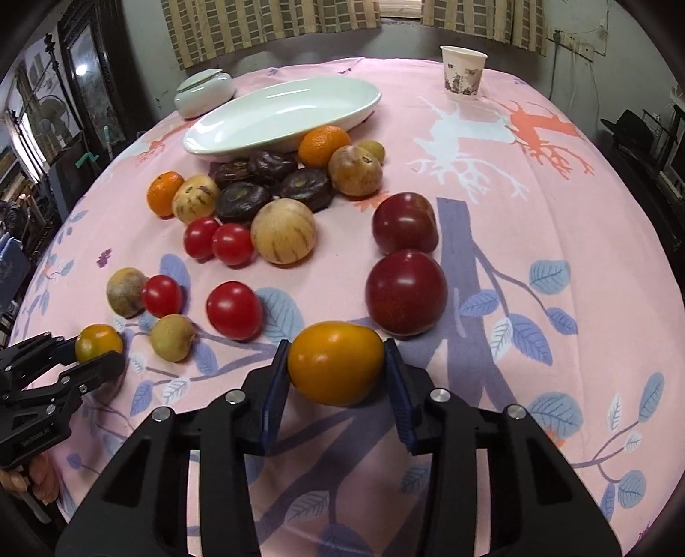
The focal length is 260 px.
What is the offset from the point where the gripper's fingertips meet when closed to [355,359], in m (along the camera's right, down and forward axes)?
(0.005, -0.007, -0.034)

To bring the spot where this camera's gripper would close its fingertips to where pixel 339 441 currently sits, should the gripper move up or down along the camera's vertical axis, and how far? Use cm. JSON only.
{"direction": "down", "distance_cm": 3.8}

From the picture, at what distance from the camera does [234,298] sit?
12.8 centimetres

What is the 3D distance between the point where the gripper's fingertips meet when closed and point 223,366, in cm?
6.8

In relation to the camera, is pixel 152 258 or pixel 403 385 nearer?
pixel 403 385

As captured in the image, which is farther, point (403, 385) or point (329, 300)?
point (329, 300)

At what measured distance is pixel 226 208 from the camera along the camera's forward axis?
18.1 centimetres

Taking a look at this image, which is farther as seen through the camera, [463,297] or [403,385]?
[463,297]

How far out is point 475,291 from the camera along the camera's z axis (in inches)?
5.44

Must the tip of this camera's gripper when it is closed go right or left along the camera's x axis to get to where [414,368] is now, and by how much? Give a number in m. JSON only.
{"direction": "right", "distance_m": 0.027}

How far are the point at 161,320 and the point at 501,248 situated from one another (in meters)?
0.220

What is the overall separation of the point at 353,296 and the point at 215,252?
0.095 metres

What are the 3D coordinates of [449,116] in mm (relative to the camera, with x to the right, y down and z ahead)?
(139, -205, 264)

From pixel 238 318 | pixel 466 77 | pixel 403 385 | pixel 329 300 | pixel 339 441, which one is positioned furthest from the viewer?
pixel 466 77

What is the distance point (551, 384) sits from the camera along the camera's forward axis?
0.098 meters

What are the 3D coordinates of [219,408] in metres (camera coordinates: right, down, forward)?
(-0.037, 0.040, 0.068)

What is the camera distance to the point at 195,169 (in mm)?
270

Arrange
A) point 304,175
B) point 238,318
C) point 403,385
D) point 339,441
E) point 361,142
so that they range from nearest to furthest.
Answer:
1. point 403,385
2. point 339,441
3. point 238,318
4. point 304,175
5. point 361,142

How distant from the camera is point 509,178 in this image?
0.606ft

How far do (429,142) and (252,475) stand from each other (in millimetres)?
301

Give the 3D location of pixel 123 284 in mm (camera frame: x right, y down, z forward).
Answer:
(-160, 4, 147)

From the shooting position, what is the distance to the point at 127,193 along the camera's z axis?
27.9 centimetres

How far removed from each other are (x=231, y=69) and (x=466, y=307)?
4.479 ft

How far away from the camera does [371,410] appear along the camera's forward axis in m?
0.112

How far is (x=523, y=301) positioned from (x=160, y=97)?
1.762m

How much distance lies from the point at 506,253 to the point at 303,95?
1.209ft

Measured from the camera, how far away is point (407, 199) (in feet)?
0.453
